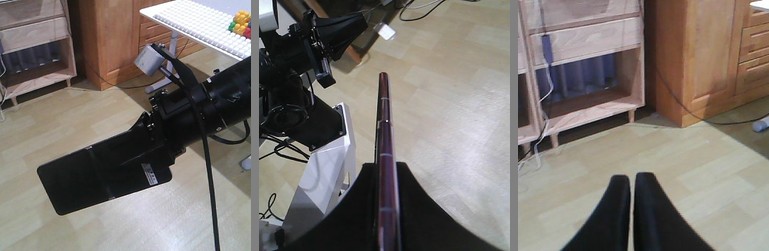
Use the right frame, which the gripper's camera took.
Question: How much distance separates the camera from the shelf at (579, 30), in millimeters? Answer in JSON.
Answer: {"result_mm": 1587}

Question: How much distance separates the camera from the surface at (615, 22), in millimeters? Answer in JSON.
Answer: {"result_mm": 1667}

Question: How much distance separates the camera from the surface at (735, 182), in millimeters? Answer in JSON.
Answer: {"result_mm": 1588}

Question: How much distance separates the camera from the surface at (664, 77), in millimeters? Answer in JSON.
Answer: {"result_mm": 1973}

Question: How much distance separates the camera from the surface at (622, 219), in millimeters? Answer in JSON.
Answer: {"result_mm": 88}

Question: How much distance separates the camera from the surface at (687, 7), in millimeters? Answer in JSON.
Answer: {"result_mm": 1646}

